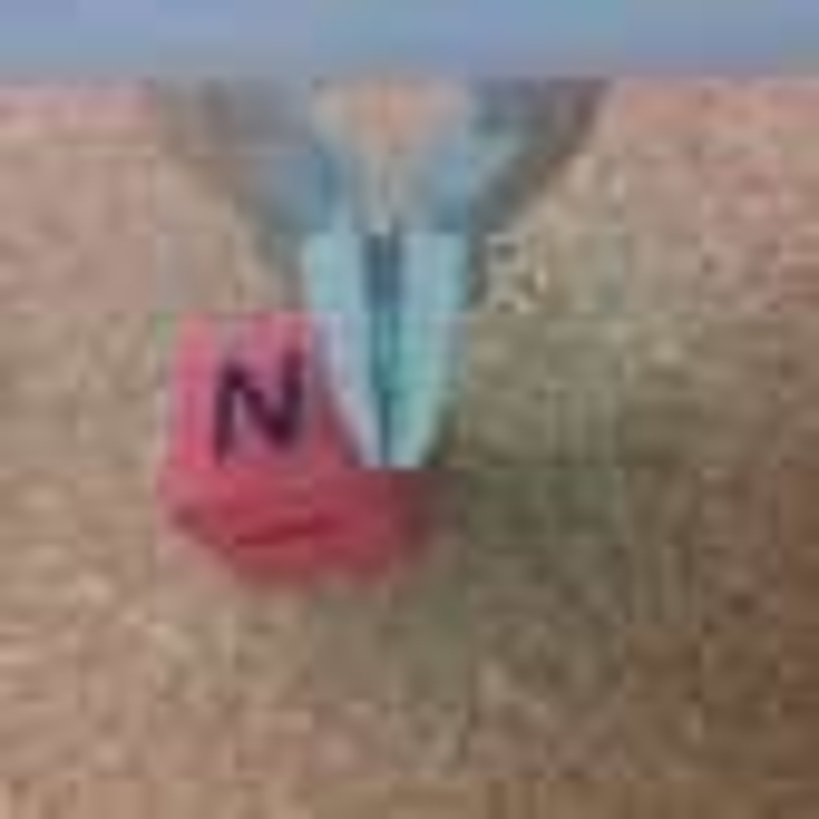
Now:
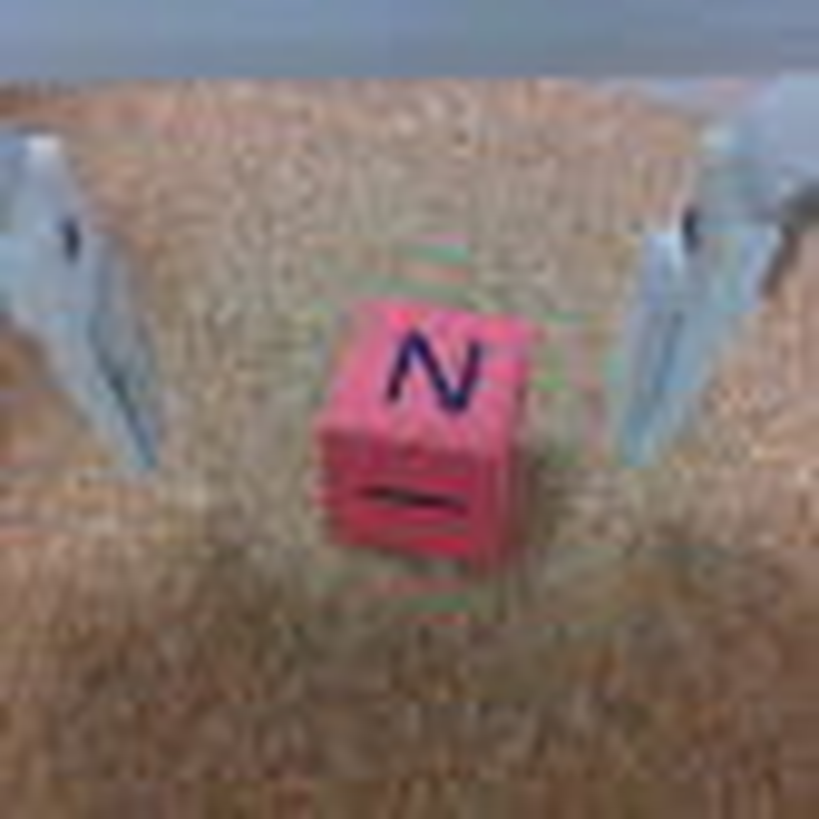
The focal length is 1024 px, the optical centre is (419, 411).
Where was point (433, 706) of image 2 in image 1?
[358, 730]
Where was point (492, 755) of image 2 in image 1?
[423, 761]
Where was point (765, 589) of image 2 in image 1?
[652, 488]
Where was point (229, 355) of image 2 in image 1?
[83, 427]
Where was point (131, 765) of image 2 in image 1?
out of view
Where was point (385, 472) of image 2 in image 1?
[230, 527]
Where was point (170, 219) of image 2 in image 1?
out of view
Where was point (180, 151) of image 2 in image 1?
out of view
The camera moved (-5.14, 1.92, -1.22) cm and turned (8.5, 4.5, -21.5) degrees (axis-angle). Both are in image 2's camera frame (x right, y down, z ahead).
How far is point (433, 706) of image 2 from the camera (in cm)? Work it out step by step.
Match in image 1: (358, 730)
Lens distortion: small
Corrected for the turn = (358, 730) rotated by (-8.5, -4.5, 21.5) degrees = (122, 843)
Parallax in x = 122 - 433 = -311 px
Pixels from centre = 122 - 419 = -297 px
Depth = (focal length * move right - pixels from centre * move ahead) / parallax = (1024 * (-5.14) - (-297) * (-1.22)) / (-311) = (-5263.36 - 362.34) / (-311) = -5625.7 / (-311) = 18.1 cm
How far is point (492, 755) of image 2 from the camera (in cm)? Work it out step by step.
Match in image 1: (423, 761)
Lens distortion: small
Corrected for the turn = (423, 761) rotated by (-8.5, -4.5, 21.5) degrees = (174, 900)
Parallax in x = 174 - 492 = -318 px
Pixels from centre = 174 - 419 = -245 px
Depth = (focal length * move right - pixels from centre * move ahead) / parallax = (1024 * (-5.14) - (-245) * (-1.22)) / (-318) = (-5263.36 - 298.9) / (-318) = -5562.26 / (-318) = 17.5 cm
